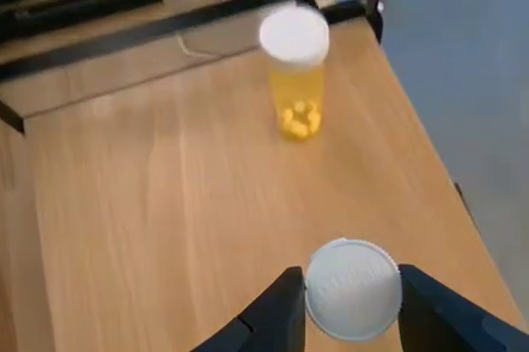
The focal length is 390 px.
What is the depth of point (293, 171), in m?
0.194
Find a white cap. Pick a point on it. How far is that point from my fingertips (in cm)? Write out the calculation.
Where the fingertips would meet: at (354, 281), depth ~ 10.9 cm
White cap: at (352, 281), depth ~ 9.8 cm
Forward = object depth - fingertip depth = 9.8 - 10.9 = -1.1 cm
Right of the fingertips ~ -0.1 cm
Down from the fingertips ~ -0.2 cm
Straight-line distance = sqrt(forward**2 + right**2 + down**2) = sqrt((-1.1)**2 + (-0.1)**2 + (-0.2)**2) = 1.1 cm
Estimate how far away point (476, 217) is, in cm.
124.5
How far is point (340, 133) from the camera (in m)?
0.201
